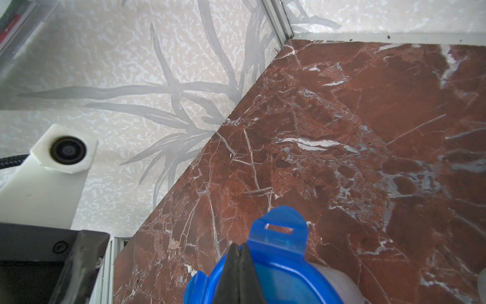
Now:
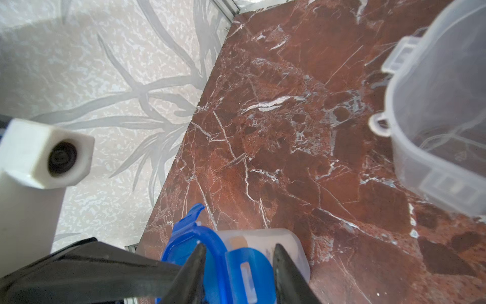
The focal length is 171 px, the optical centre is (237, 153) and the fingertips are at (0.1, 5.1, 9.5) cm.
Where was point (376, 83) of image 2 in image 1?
[459, 164]
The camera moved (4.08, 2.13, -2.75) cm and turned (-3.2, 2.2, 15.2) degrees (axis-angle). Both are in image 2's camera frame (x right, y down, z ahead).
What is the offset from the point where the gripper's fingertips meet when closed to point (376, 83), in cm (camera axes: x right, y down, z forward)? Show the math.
In image 1: (459, 164)
Lens distortion: small
With the camera's turn undone = (459, 164) rotated by (3.2, -2.2, -15.2) degrees = (438, 99)
Parallax in x = 438 - 376 = 62 px
Pixels from centre = 438 - 237 = 201 px
Depth = (focal length × move right - pixels from centre × move ahead) / parallax = (171 × 4.08 - 201 × (-2.75)) / 62 = (697.68 - (-552.75)) / 62 = 1250.43 / 62 = 20.2 cm
Right of the camera ≈ 16.5 cm
Down from the camera ≈ -7.7 cm
Offset = (right, down, depth) - fingertips = (16.5, -7.7, 20.2) - (0.1, 5.1, 9.5) = (16.4, -12.8, 10.7) cm
Is that point where the fingertips would close? no
